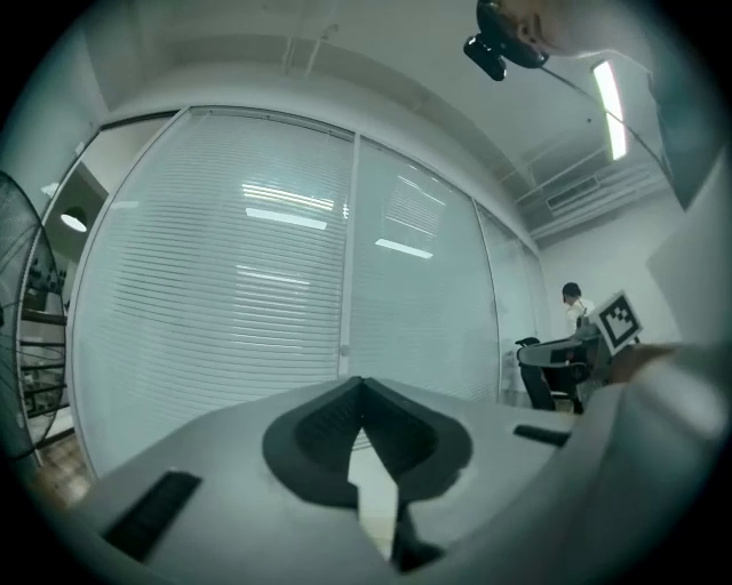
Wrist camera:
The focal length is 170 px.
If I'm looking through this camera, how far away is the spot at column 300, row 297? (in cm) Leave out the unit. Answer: 54.2
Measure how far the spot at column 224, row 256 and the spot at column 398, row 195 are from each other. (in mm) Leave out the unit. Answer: 838
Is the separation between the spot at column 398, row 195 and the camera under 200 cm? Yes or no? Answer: yes
